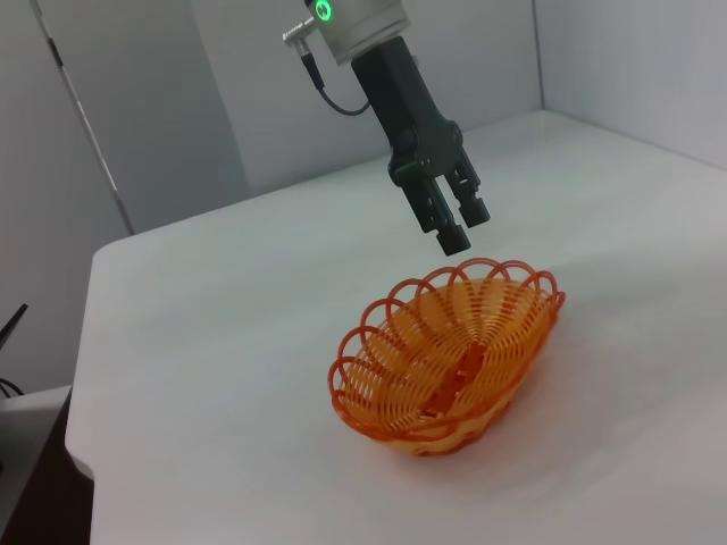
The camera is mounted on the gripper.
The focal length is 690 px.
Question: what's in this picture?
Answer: a robot arm with a black gripper reaches over an orange woven basket sitting on a white table.

Question: Guess how far the basket at (448, 355) is from the lens.
Answer: Depth: 45.7 cm.

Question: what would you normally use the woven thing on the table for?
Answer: holding fruit, bread or snacks

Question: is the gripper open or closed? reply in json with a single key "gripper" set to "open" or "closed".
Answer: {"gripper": "open"}

